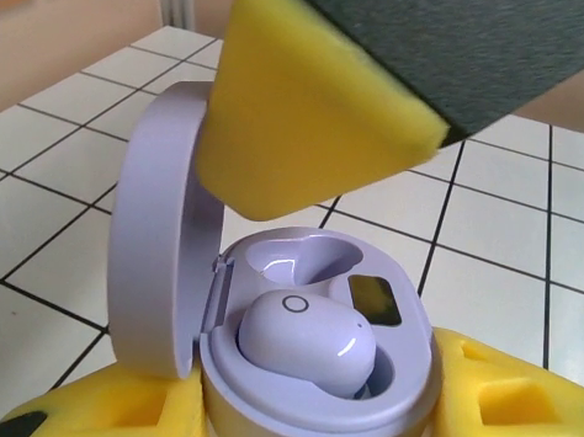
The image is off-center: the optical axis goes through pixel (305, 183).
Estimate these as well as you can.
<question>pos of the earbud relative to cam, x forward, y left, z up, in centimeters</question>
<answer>(6.6, 0.0, -2.1)</answer>
